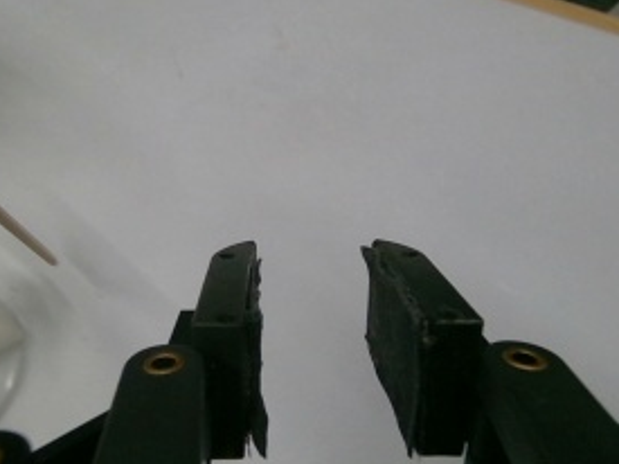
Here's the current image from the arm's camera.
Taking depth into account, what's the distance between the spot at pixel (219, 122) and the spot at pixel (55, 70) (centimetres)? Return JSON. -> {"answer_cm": 14.1}
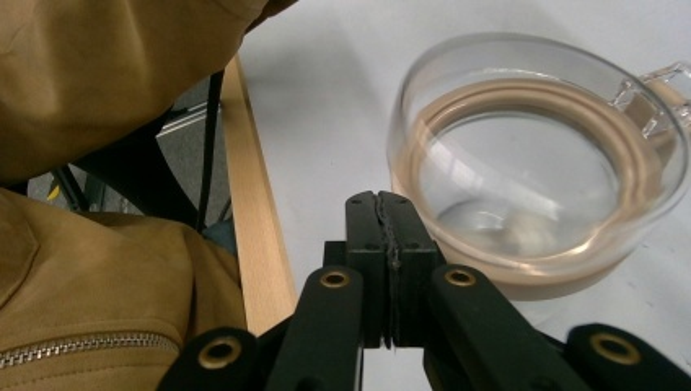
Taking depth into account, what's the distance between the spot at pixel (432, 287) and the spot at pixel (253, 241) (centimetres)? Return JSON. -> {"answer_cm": 18.5}
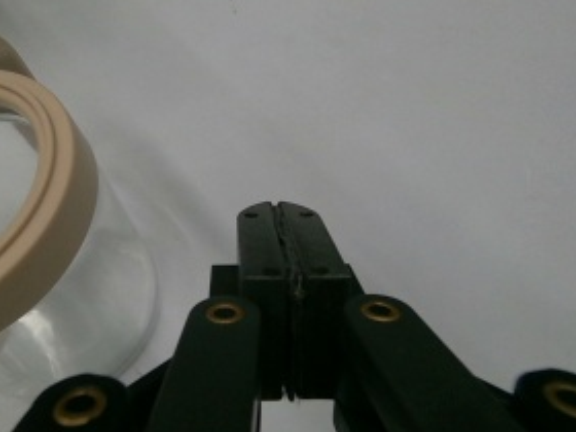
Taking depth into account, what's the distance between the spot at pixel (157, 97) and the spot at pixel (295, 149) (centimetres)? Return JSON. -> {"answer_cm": 8.3}
